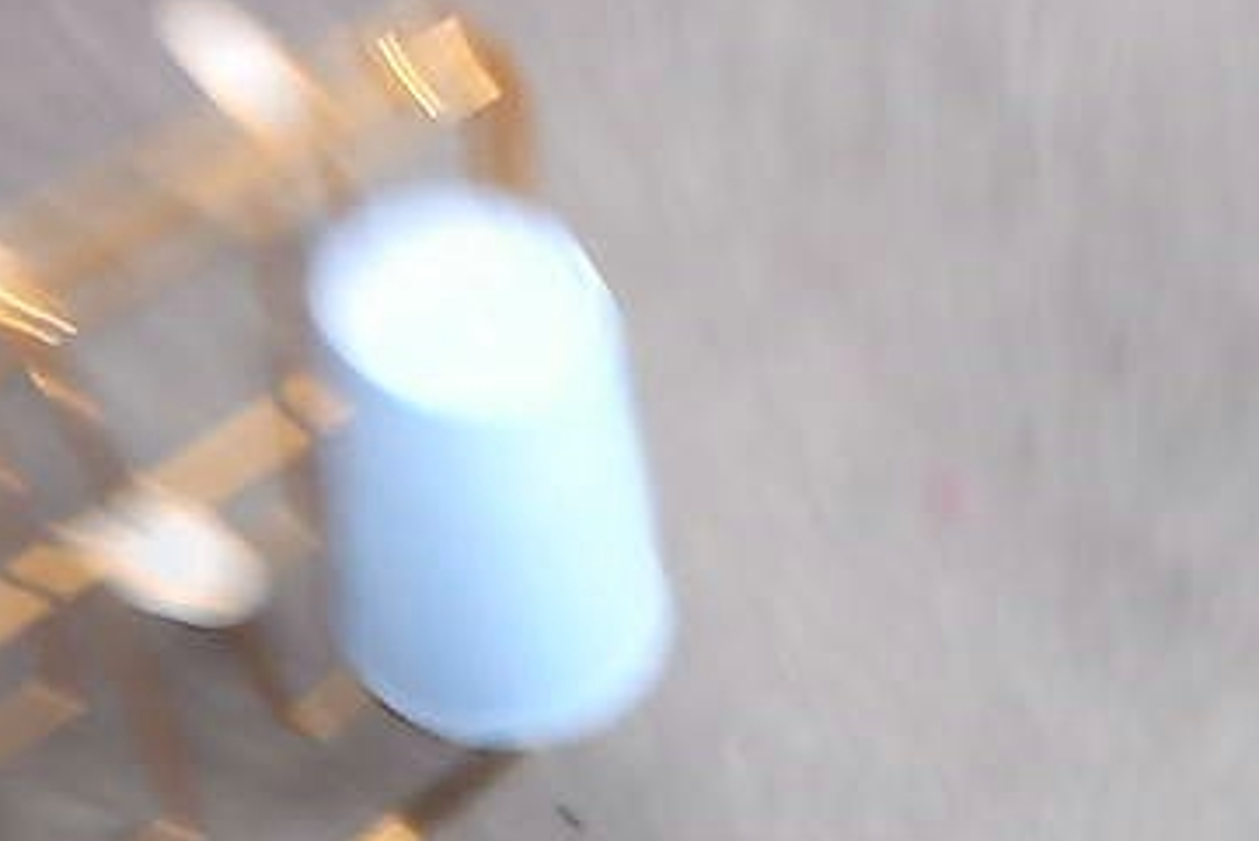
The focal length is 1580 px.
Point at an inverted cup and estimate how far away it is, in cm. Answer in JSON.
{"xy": [486, 462], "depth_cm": 32.3}
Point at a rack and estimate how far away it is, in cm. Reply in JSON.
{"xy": [12, 629], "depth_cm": 43.7}
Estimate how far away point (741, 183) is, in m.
0.555
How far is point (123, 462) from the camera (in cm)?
46.8
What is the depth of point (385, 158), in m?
0.543
